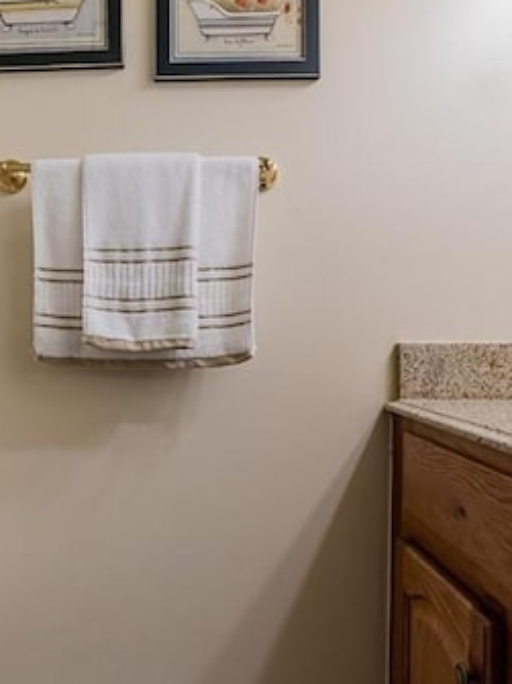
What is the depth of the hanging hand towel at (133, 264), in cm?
114.4
